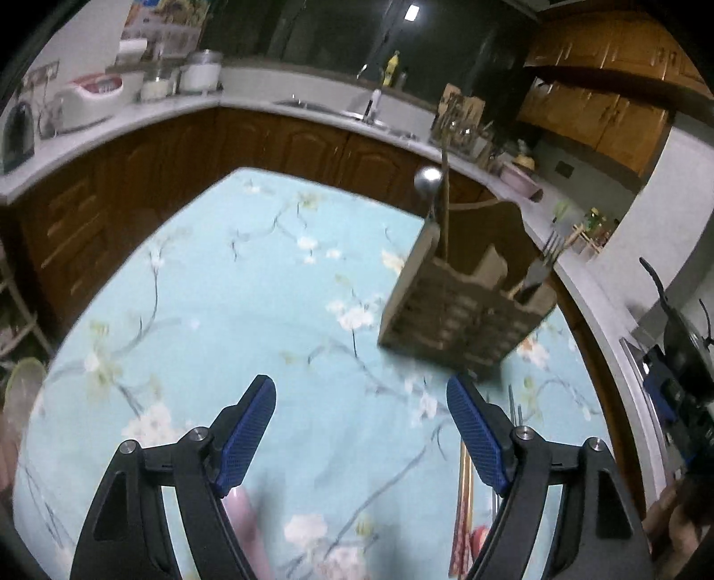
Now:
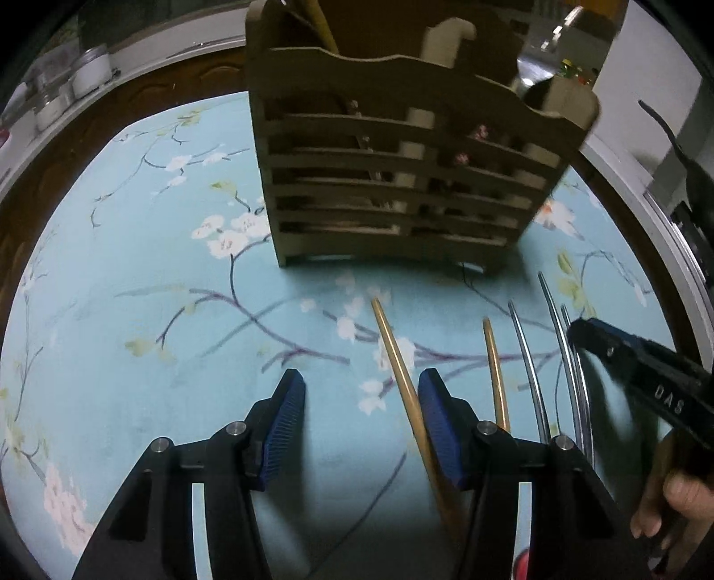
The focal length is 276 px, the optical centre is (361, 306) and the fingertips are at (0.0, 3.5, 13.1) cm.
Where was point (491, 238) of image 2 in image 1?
[485, 360]
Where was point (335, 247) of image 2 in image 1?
[410, 345]
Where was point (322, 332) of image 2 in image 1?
[397, 384]
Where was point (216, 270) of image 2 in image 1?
[341, 333]
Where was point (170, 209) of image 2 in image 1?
[304, 279]
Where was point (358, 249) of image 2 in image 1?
[420, 350]
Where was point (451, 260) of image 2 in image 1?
[463, 367]
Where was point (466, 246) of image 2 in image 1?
[471, 362]
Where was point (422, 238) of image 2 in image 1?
[452, 353]
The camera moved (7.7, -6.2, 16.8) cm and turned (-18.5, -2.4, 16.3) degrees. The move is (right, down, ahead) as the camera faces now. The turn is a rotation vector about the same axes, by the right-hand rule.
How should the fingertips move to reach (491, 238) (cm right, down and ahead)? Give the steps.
Match in image 1: (485, 360)
Lens distortion: too large to triangulate
Estimated depth: about 12.5 cm
Right of the camera: about 6.5 cm
Down from the camera: about -3.4 cm
Offset = (right, down, depth) - fingertips = (6.5, -3.4, 12.5) - (0.0, 3.5, 13.1) = (6.5, -6.9, -0.6) cm
Would the fingertips close on that exact spot? no
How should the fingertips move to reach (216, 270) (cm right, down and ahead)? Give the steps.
Match in image 1: (341, 333)
Lens distortion: too large to triangulate
Estimated depth: about 12.6 cm
Right of the camera: about -7.4 cm
Down from the camera: about -1.8 cm
Offset = (right, down, depth) - fingertips = (-7.4, -1.8, 12.6) - (0.0, 3.5, 13.1) = (-7.4, -5.3, -0.5) cm
Would the fingertips close on that exact spot? no
